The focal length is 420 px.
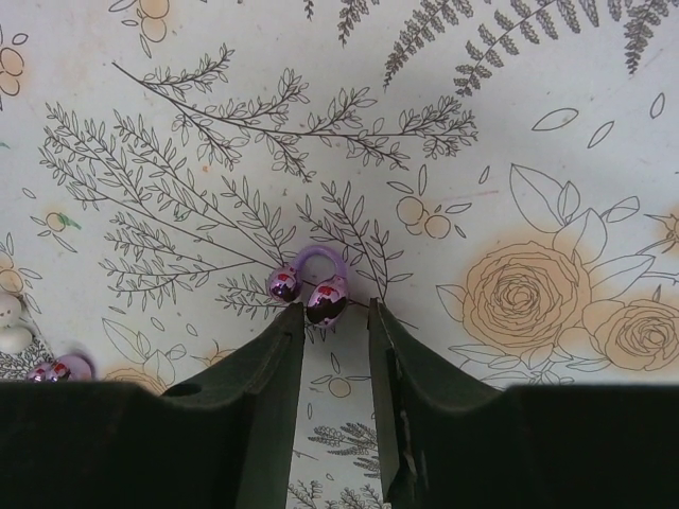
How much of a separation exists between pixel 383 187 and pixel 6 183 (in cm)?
15.0

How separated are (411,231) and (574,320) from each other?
63 millimetres

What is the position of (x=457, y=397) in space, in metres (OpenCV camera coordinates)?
(0.020, 0.024, 0.071)

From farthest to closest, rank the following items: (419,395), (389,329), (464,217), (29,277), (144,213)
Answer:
(29,277)
(144,213)
(464,217)
(389,329)
(419,395)

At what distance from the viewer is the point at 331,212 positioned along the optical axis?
0.470ft

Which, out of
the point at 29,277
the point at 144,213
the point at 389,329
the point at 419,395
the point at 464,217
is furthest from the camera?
the point at 29,277

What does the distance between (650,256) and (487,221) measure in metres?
0.051

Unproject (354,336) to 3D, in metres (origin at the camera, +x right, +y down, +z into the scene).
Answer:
(0.006, 0.029, 0.158)

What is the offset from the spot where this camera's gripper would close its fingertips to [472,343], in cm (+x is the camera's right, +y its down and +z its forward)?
(4.9, 1.1, 0.0)

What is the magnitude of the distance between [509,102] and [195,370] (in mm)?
157

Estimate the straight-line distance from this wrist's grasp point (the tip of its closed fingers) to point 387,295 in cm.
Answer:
2.0

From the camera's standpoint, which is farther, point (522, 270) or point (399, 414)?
point (522, 270)

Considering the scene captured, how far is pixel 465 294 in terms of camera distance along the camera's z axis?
0.472ft

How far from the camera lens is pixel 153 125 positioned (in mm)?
145

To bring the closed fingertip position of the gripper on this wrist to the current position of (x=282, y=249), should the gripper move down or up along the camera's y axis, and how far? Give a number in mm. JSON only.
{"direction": "up", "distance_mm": 23}

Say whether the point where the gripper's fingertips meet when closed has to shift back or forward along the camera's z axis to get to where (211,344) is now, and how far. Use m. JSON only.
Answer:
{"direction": "forward", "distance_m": 0.023}

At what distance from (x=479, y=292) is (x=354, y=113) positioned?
7.2cm

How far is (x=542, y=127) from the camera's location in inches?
4.80

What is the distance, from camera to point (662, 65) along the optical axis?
4.39 inches

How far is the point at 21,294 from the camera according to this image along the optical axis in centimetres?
18.2

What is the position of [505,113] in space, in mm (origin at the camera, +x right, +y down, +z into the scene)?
(49, -43, 123)

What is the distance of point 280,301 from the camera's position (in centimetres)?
15.2

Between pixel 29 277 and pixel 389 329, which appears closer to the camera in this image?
pixel 389 329

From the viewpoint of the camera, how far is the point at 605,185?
4.88 inches

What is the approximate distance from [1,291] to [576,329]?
23.6 centimetres

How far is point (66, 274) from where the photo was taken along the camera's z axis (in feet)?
0.572

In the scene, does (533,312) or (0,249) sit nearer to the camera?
(533,312)
